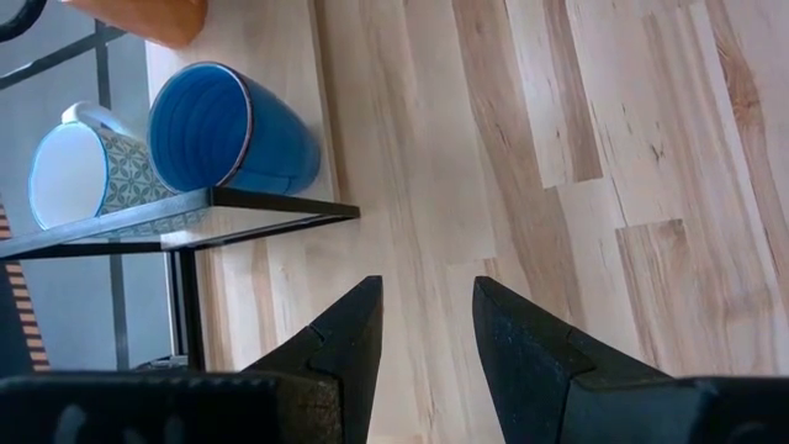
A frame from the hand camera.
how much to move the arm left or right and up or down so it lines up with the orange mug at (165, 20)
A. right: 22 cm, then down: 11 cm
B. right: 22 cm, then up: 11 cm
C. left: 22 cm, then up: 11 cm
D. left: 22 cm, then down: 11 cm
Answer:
C.
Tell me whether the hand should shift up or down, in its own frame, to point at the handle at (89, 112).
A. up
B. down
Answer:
A.
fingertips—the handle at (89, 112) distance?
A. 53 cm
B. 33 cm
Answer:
B.
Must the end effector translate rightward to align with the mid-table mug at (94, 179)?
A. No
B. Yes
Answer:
A.
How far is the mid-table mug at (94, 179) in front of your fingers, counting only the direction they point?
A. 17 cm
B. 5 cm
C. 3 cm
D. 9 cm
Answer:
A.
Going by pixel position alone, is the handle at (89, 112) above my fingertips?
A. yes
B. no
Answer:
A.
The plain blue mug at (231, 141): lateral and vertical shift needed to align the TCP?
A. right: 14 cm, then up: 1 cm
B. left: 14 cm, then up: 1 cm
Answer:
B.
